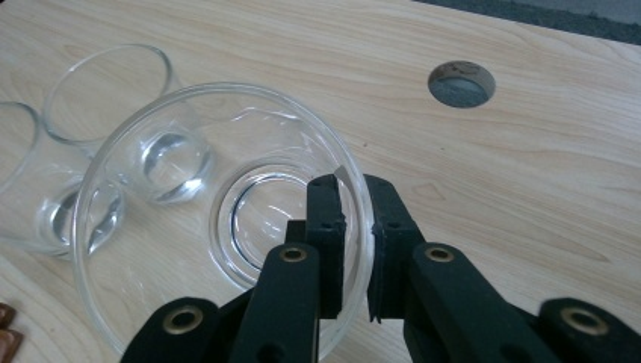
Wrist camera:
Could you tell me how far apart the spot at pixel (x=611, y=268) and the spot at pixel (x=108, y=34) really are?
0.470 m
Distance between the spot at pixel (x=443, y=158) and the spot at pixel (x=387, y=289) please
0.167 m
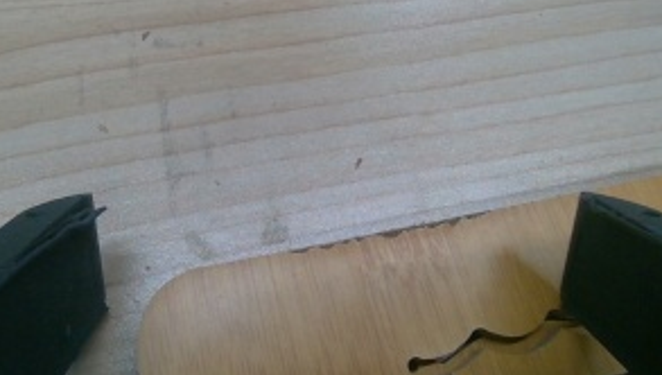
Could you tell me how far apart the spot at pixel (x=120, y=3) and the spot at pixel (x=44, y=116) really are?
0.038 m
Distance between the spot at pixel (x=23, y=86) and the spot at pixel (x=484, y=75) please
0.117 m
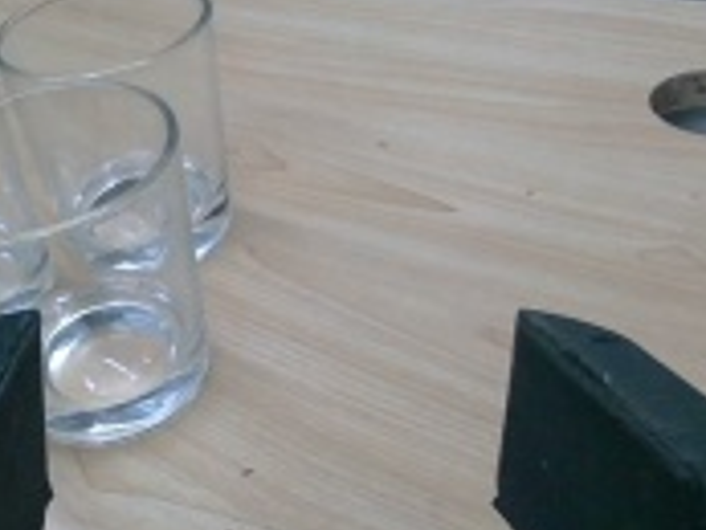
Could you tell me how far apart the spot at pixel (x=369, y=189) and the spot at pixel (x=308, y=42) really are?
0.128 m
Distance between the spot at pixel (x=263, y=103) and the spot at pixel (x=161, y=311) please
0.183 m
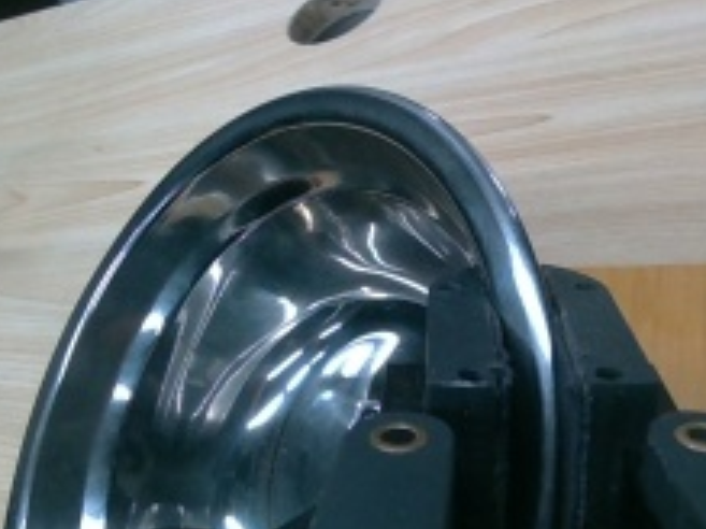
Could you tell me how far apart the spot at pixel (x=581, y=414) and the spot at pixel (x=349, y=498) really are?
0.031 m
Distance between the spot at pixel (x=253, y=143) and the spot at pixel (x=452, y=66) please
0.133 m
